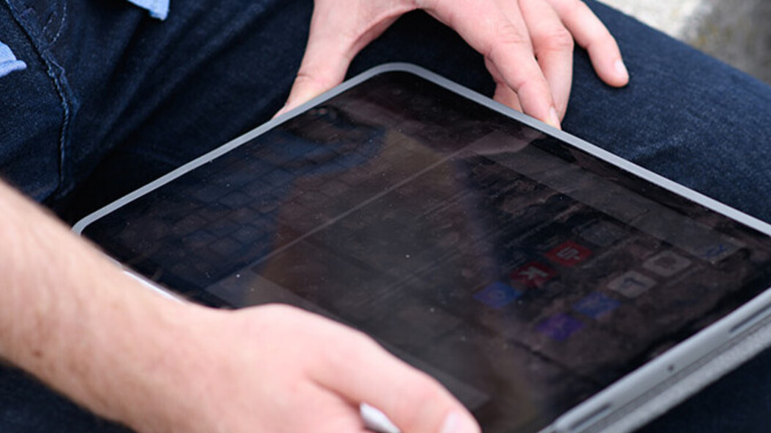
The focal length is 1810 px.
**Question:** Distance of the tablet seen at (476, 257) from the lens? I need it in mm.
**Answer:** 790

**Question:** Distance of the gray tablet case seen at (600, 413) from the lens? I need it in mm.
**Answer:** 715

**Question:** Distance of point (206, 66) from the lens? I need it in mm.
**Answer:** 965

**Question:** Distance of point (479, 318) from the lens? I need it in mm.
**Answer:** 754

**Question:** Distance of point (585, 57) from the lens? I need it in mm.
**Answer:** 982

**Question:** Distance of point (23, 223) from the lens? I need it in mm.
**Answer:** 728

